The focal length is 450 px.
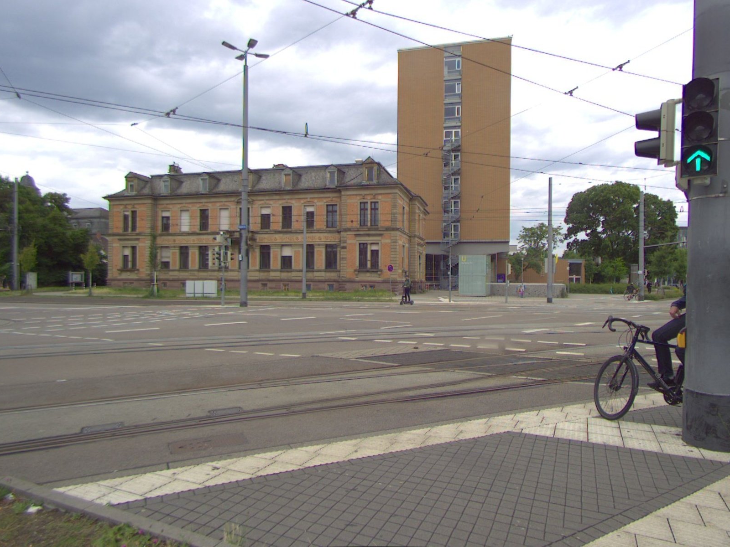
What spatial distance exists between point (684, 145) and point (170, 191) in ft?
184

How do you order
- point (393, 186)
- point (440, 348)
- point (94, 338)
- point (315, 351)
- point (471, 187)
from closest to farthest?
point (315, 351), point (440, 348), point (94, 338), point (393, 186), point (471, 187)

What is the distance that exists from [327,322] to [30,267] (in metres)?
56.4

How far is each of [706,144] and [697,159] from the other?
139mm

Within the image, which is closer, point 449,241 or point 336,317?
point 336,317

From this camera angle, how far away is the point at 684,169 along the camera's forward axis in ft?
12.7

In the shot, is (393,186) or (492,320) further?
(393,186)

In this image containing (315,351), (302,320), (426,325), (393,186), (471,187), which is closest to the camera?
(315,351)

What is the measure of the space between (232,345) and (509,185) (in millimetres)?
65286

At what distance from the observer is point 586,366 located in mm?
7770

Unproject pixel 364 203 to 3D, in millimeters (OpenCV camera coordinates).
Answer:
(-51, -6957, 46513)

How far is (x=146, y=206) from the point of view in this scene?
175ft

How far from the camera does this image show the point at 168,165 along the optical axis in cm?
5712

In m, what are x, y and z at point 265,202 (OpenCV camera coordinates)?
(-11.07, -7.62, 50.47)

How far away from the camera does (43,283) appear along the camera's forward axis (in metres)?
54.3

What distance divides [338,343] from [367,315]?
22.6 ft

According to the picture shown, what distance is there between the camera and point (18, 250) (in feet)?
150

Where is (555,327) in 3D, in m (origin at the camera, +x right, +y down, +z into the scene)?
(5.98, 1.63, 13.94)

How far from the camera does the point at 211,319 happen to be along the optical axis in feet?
50.0

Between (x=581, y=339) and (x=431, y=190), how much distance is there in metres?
63.2

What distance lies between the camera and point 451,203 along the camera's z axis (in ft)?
235

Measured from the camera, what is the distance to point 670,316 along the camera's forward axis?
4735 mm
